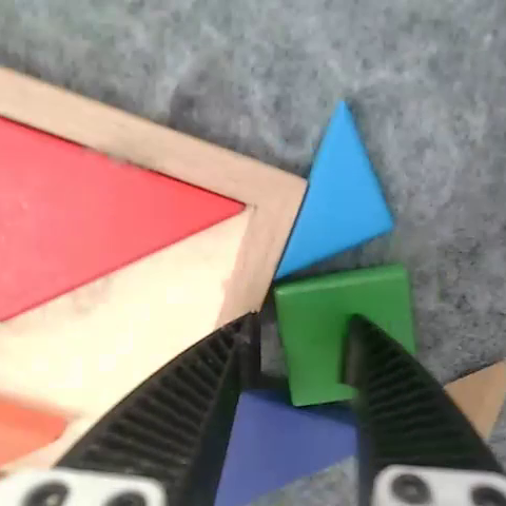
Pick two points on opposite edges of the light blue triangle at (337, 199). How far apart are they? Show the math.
Actual size: about 2.3 cm
Edge pixels: (307, 189), (391, 217)
Size in pixels = sqrt((391 - 307)^2 + (217 - 189)^2) = 89 px
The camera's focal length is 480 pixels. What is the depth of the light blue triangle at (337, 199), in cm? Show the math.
Depth = focal length * actual size / size in pixels = 480 * 2.3 / 89 = 12.4 cm
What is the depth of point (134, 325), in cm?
13.3
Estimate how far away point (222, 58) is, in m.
0.12
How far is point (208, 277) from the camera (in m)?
0.13
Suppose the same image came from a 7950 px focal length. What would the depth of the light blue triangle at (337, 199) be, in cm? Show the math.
Depth = focal length * actual size / size in pixels = 7950 * 2.3 / 89 = 205.4 cm
